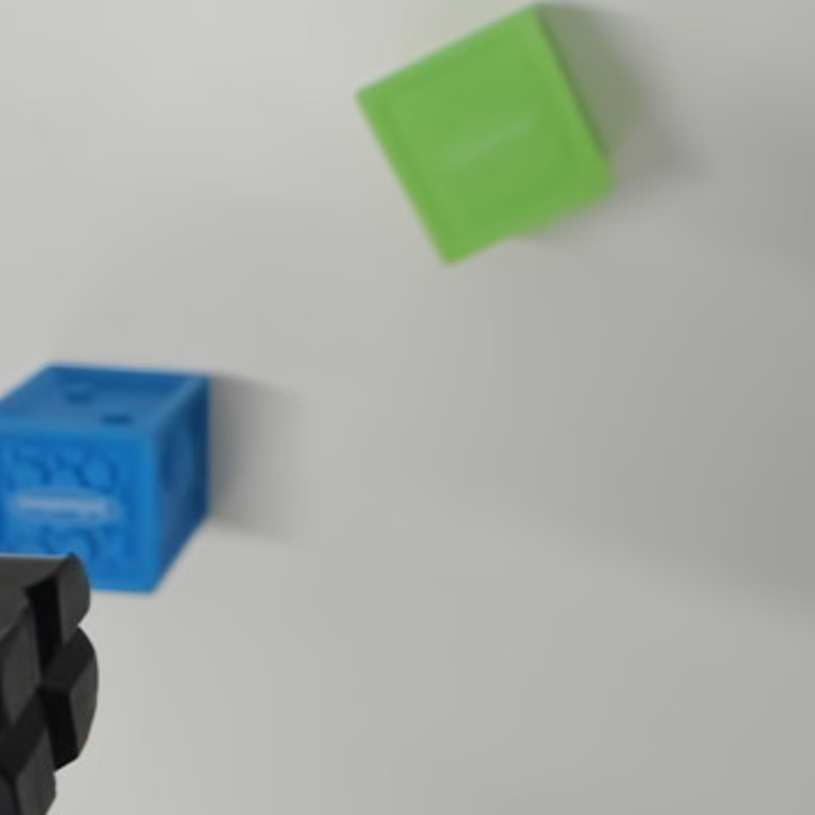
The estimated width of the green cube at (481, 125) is 5.3 centimeters.
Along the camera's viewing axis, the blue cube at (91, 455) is 34.6 centimeters out.
